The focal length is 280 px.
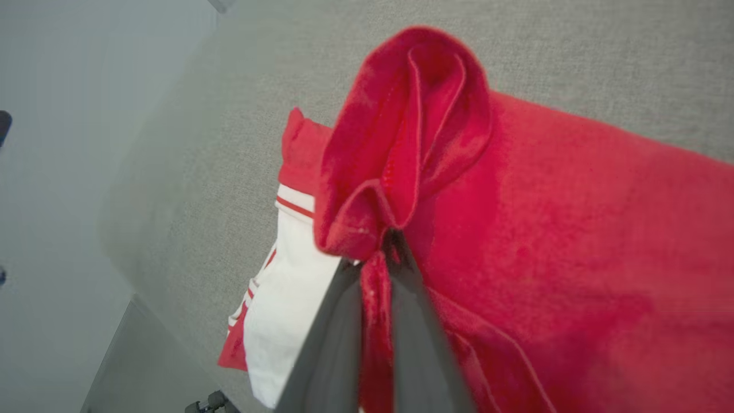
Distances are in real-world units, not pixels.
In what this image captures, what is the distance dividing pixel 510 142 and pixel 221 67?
0.372 meters

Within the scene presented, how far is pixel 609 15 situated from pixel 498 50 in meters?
0.061

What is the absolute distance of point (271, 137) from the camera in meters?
0.249

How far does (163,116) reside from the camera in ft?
1.293

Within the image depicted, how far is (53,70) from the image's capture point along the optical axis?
1.519 feet

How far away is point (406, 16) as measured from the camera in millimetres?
232

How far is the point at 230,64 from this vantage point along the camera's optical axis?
1.147ft

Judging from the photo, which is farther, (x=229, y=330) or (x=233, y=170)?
(x=233, y=170)

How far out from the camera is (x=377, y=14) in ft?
0.825

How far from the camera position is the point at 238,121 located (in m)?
0.284

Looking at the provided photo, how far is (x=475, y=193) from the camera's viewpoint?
0.428ft

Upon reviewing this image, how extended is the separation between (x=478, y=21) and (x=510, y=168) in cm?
13.1

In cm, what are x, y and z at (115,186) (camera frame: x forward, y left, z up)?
(39.5, 35.6, 2.5)

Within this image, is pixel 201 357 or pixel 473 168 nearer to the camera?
pixel 473 168

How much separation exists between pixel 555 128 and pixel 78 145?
661mm

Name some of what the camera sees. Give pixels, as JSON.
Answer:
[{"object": "garment", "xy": [573, 229]}]

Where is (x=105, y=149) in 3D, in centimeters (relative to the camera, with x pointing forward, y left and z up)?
(50.3, 47.3, 9.8)

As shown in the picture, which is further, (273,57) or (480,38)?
(273,57)
